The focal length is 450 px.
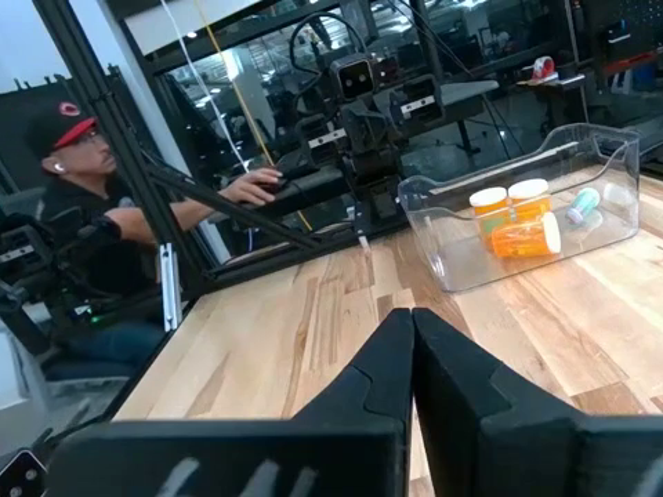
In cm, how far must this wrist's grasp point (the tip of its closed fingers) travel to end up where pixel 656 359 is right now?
28.3

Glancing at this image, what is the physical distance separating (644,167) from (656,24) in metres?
1.85

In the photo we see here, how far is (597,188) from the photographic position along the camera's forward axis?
422mm

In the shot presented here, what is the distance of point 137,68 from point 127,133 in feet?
10.35

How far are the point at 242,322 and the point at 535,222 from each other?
0.39 metres

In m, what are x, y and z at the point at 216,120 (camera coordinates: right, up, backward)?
(-0.908, 1.020, -3.670)

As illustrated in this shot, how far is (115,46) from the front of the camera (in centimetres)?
329.9

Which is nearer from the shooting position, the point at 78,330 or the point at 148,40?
the point at 78,330

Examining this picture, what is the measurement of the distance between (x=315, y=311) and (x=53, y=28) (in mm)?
542

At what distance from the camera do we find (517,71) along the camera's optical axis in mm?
3236

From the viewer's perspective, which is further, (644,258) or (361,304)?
(361,304)

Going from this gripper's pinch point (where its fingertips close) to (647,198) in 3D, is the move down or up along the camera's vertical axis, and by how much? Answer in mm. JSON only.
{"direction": "up", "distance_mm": 80}

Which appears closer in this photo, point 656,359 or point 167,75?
point 656,359

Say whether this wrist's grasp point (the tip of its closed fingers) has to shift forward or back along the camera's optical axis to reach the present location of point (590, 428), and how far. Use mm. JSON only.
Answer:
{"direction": "back", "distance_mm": 75}

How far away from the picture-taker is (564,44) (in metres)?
3.24

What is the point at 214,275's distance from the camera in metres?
0.79

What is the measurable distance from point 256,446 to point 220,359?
0.53m

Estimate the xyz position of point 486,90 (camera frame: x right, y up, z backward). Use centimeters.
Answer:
(36.2, 36.7, -100.8)

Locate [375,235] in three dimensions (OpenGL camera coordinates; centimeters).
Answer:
(7.2, 2.1, -72.1)

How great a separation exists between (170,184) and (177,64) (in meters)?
3.18

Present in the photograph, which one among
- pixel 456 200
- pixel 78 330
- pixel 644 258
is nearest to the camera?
pixel 644 258

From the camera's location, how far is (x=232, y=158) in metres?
3.76

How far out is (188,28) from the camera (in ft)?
10.96

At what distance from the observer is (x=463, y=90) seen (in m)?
1.10

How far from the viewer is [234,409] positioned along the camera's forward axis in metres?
0.44

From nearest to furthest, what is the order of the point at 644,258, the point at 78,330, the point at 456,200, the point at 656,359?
the point at 656,359 < the point at 644,258 < the point at 456,200 < the point at 78,330

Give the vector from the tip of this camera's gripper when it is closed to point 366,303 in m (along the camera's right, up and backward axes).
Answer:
(0.022, -0.047, -0.427)
